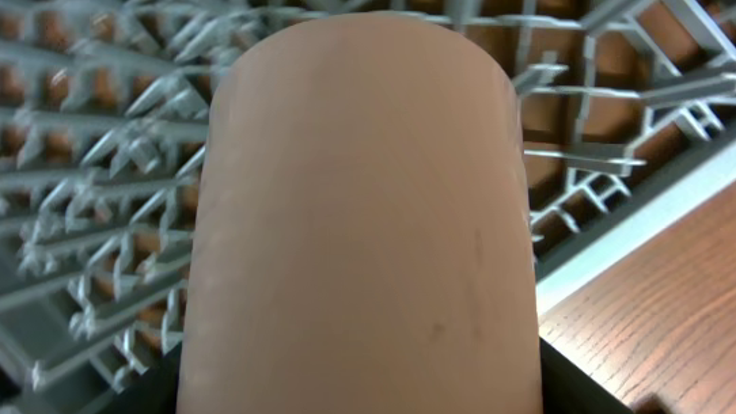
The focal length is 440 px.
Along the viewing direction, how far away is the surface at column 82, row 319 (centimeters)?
Its depth is about 33.6 centimeters.
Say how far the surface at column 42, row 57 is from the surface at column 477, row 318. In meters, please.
I get 0.368 meters.
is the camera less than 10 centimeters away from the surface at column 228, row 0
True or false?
false
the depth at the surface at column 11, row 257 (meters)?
Close to 0.339 meters.
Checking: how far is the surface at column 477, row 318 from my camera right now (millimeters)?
Maybe 67 millimeters.
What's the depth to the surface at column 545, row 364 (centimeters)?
I'd say 8.3 centimeters.
